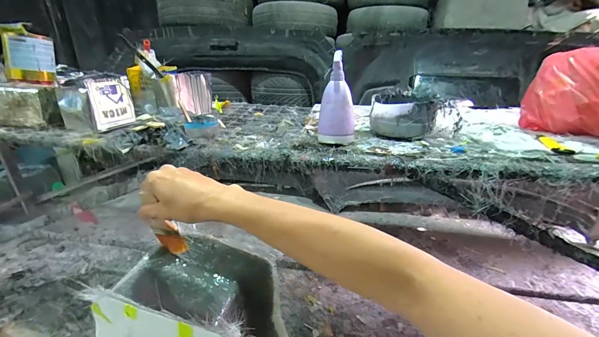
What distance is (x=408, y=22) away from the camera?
1.63 meters

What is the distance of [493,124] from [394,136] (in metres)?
0.35

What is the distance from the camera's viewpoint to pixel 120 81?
842 millimetres

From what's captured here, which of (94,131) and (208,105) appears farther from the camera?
(208,105)

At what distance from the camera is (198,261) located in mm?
466

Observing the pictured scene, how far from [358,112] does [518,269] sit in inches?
38.62

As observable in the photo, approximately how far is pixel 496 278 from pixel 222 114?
52.80 inches

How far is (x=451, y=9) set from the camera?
1.52 metres

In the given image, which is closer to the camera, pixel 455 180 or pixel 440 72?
pixel 455 180

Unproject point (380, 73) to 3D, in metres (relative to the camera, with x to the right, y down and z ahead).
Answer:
(0.453, -0.531, 1.668)

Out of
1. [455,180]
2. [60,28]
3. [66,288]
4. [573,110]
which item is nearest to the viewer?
[455,180]

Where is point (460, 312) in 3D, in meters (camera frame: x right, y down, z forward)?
(0.122, 0.109, 0.226)

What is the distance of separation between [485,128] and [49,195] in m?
2.15

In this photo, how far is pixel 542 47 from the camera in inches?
53.02

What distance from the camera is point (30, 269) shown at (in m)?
1.34

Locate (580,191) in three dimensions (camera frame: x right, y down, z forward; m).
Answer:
(0.535, 0.043, 0.567)

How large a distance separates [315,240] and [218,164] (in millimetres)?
437

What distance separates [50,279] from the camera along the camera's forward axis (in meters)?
1.30

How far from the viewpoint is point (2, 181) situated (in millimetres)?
1824

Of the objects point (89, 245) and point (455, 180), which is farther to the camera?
point (89, 245)

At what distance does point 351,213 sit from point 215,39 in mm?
1320

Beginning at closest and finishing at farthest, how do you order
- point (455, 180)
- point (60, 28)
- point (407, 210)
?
point (455, 180) < point (407, 210) < point (60, 28)

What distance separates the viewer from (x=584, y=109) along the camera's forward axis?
27.80 inches
